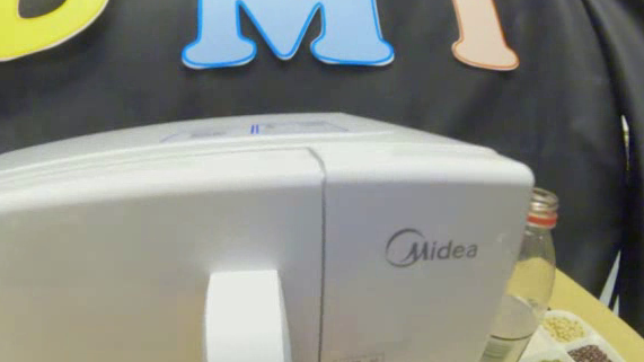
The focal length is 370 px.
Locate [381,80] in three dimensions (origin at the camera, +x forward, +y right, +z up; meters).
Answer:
(0.644, 0.114, 0.215)

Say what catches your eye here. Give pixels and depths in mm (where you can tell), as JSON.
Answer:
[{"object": "white microwave", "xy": [54, 298], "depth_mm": 94}, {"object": "clear bottle", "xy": [514, 307]}]

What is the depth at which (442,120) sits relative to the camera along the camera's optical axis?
677 mm

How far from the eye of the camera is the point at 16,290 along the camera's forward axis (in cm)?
9.0

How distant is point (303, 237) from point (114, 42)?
596mm

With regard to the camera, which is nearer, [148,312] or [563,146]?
[148,312]

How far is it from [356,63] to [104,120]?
1.469 feet

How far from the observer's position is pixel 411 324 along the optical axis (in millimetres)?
122

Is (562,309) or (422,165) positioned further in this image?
(562,309)

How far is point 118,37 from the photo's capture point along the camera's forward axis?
0.50 metres

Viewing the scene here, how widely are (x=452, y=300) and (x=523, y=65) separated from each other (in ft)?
2.60

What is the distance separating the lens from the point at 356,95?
63.8 cm

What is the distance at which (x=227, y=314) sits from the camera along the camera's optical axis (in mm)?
89

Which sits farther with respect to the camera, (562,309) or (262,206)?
(562,309)

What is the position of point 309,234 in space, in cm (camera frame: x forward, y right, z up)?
(10.6, -0.4, -1.8)

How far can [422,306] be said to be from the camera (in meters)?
0.12

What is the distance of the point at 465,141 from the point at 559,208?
31.8 cm

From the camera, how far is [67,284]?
0.308 ft
